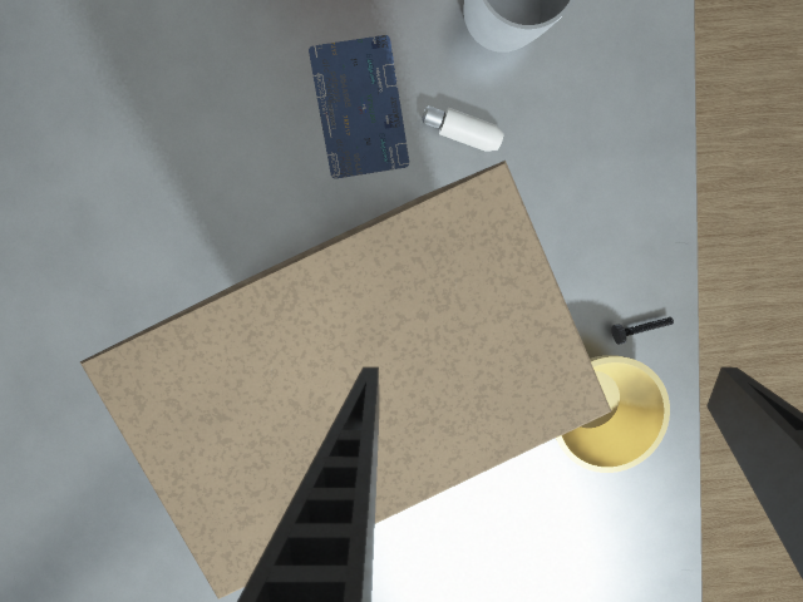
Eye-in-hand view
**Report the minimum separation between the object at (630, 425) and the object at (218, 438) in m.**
~0.068m

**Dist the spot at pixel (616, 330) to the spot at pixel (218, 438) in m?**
~0.310m

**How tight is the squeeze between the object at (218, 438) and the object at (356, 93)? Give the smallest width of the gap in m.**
~0.022m

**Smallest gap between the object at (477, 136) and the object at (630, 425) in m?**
~0.152m

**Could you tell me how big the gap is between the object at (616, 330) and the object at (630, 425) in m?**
~0.014m

